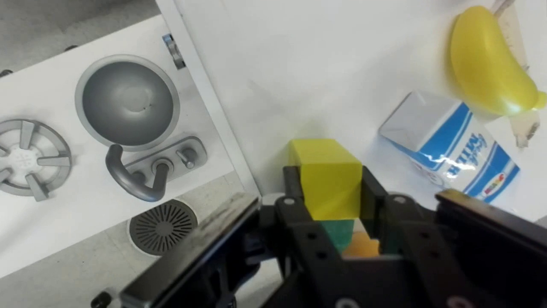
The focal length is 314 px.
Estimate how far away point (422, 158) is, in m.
0.209
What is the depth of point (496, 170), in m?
0.218
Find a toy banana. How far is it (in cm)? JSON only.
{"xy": [487, 62], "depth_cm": 19.6}
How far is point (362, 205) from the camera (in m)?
0.155
